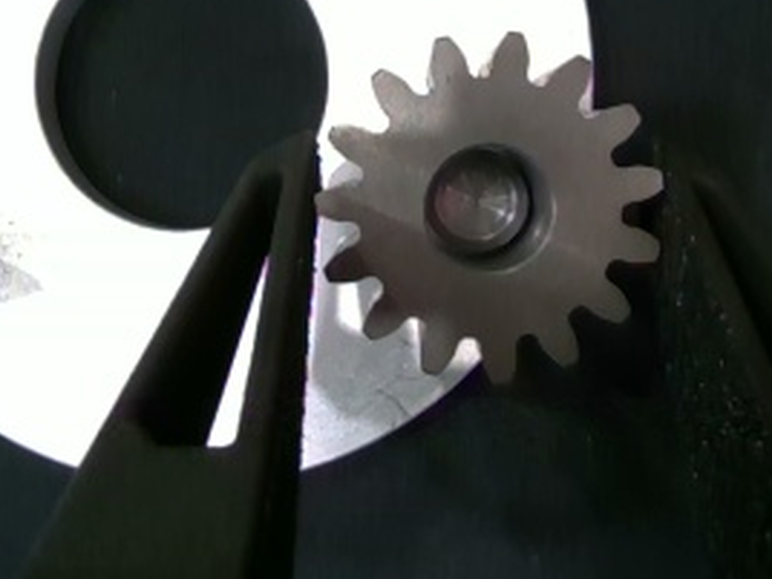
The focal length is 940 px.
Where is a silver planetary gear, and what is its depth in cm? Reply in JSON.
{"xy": [494, 194], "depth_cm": 12.3}
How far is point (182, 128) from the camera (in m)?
0.162
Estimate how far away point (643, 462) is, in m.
0.159
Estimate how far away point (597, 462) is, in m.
0.160
